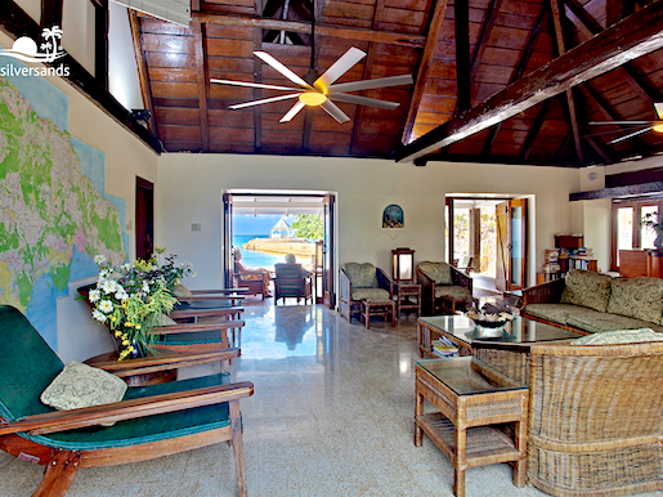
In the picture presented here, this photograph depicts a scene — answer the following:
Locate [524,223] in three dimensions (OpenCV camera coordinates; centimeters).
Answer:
(389, -51, 747)

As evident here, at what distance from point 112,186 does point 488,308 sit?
3954mm

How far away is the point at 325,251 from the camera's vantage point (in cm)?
723

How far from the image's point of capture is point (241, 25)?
473cm

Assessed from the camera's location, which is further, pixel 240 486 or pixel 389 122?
pixel 389 122

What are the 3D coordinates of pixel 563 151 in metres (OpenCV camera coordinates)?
(4.56, -1.91, 7.30)

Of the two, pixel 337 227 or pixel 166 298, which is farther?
pixel 337 227

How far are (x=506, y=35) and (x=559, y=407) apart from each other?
224 inches

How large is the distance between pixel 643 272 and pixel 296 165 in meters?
6.38

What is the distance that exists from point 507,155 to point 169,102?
611 centimetres

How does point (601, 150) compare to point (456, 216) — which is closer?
point (601, 150)

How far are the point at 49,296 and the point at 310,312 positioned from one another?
14.2ft

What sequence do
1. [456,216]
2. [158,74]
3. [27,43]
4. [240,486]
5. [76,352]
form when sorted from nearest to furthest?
[240,486] → [27,43] → [76,352] → [158,74] → [456,216]

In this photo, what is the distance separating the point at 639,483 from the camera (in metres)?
1.87

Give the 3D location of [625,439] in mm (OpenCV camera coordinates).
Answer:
(1479, 964, 1870)

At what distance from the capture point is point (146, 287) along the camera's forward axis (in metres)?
2.59

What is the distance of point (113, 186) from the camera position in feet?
13.1

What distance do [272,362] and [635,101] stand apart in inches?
273

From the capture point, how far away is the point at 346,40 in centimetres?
528

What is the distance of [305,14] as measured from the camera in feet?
16.8

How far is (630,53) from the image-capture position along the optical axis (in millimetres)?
2527

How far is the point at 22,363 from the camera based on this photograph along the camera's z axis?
1859 millimetres

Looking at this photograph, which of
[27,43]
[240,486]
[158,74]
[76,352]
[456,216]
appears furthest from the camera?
[456,216]
